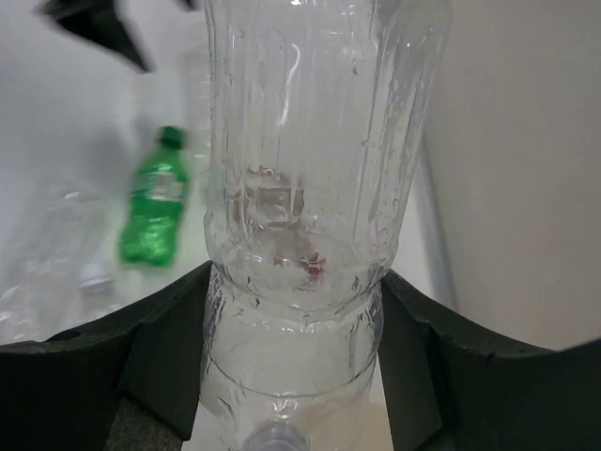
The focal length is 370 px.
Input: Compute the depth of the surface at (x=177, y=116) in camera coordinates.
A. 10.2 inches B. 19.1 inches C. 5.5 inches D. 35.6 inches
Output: B. 19.1 inches
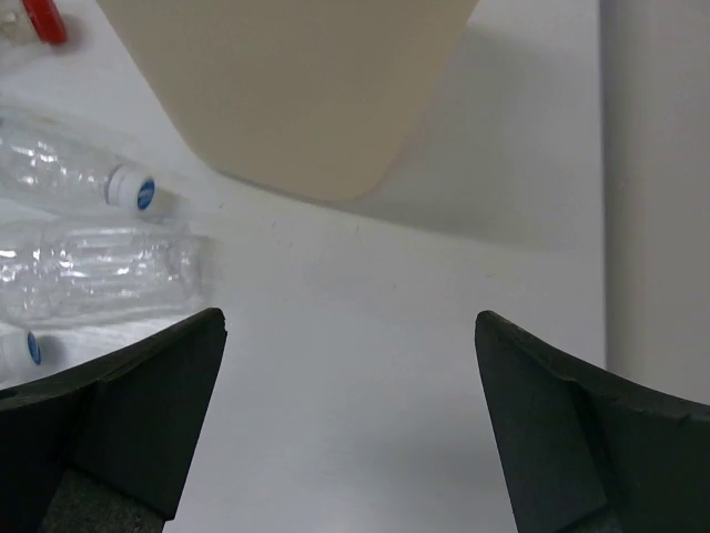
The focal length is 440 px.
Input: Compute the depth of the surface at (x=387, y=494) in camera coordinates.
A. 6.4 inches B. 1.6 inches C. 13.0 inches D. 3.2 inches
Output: C. 13.0 inches
